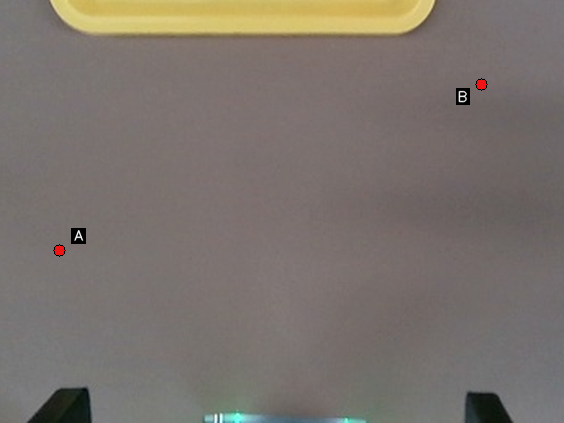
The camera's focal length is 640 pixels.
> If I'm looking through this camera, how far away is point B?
0.603 m
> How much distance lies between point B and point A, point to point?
0.463 m
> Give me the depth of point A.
0.682 m
